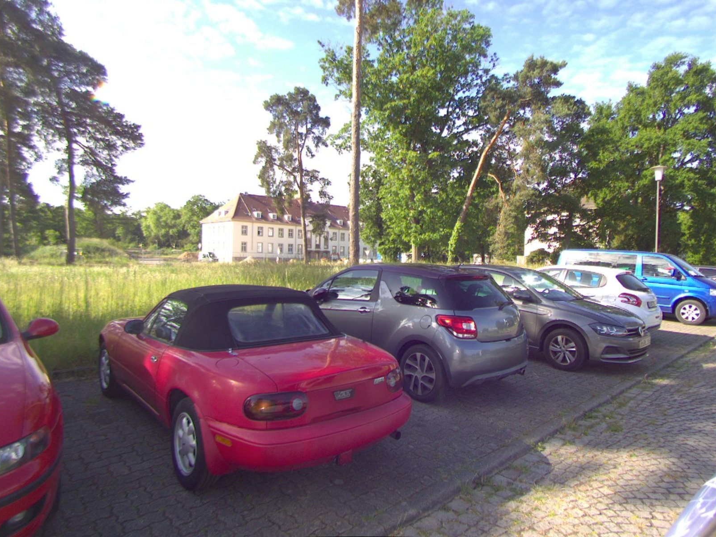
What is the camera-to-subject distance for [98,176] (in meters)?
40.9

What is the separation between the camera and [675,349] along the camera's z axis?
8144 millimetres

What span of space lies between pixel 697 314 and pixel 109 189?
43987mm

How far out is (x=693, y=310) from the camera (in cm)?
1199

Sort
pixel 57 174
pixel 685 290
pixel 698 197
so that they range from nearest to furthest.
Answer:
1. pixel 685 290
2. pixel 57 174
3. pixel 698 197

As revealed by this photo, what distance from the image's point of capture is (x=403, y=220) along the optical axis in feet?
153

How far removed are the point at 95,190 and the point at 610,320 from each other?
44.4 metres

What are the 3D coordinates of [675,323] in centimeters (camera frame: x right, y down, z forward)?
(845, 141, 1172)

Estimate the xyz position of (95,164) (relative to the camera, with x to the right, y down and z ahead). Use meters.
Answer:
(-24.33, -9.30, 41.31)

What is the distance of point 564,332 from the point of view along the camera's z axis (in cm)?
651

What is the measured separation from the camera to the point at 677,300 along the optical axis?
12293mm

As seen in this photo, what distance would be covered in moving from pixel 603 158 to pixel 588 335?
208 ft

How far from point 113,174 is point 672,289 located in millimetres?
44247

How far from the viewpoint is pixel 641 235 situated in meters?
57.4

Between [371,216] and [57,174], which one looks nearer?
[57,174]

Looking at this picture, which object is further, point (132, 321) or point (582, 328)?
point (582, 328)

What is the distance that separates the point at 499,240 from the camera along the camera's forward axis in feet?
136

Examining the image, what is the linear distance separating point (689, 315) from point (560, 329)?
8178mm

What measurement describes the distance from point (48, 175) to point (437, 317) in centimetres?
4206

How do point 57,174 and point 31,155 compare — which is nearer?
point 57,174

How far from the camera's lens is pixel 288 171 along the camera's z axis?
53.5 meters

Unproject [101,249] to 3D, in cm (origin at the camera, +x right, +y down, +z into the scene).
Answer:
(-3550, -254, 6190)

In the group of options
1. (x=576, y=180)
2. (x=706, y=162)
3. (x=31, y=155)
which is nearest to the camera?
(x=31, y=155)
